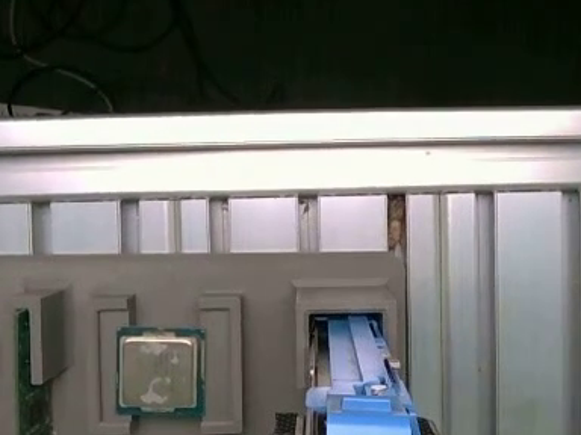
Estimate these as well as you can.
Question: I need to know which of the surface at column 475, row 328 and the surface at column 152, row 109 is farther from the camera.
Answer: The surface at column 152, row 109

Question: The surface at column 527, row 141 from the surface at column 168, row 432, distance?
Answer: 8.1 inches

Question: Where along the depth axis is the surface at column 419, row 124, counting from the camera?
Answer: 10.4 inches

Question: The surface at column 168, row 432 vs the surface at column 462, row 76, which is nearer the lens?
Answer: The surface at column 168, row 432

Question: Estimate how far from the lens the surface at column 26, row 77 is.
Answer: 43.7 inches

Question: Measure the surface at column 475, row 328 to the surface at column 152, row 109, straight line.
Answer: 36.6 inches

Question: In this picture, how far from the camera is the surface at column 527, row 141?
Answer: 10.4 inches

